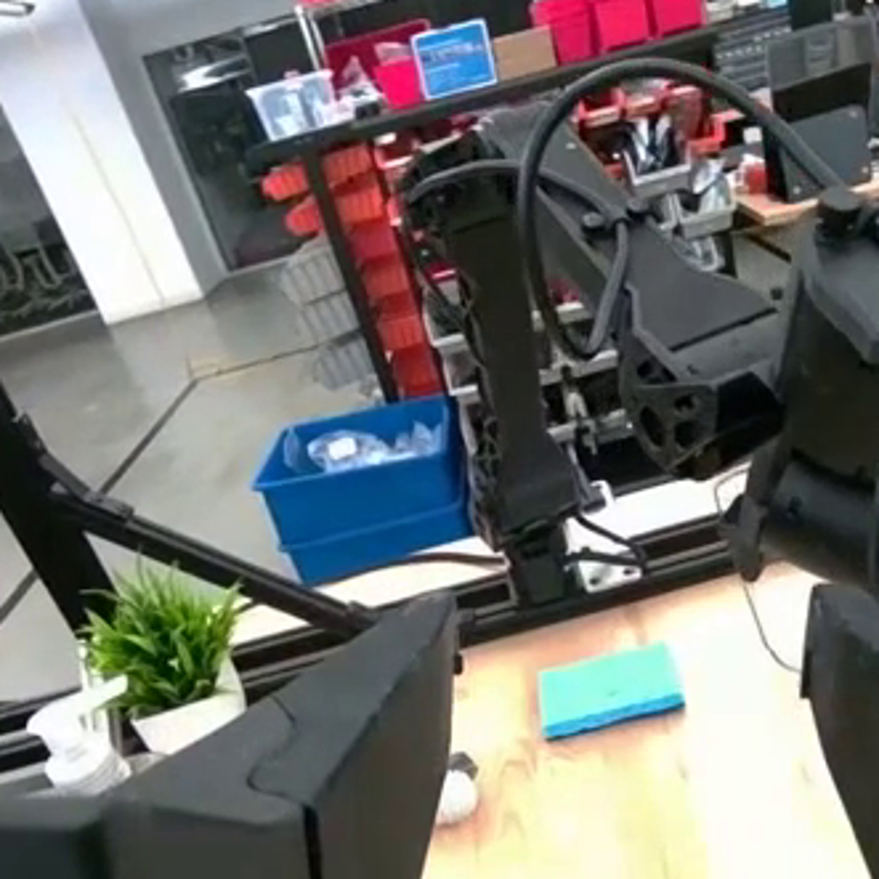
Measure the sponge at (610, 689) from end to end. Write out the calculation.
True span ~ 10.4 cm
Endpoints: (539, 707), (676, 673)
Apparent span = sqrt((676 - 539)**2 + (707 - 673)**2) = 141 px
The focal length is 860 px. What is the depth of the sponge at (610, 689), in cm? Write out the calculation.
Depth = focal length * true span / apparent span = 860 * 10.4 / 141 = 63.4 cm
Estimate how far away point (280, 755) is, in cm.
6.3
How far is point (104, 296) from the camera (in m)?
5.725
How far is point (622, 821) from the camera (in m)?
0.542
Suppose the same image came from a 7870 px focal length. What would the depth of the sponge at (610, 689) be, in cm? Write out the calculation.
Depth = focal length * true span / apparent span = 7870 * 10.4 / 141 = 580.5 cm
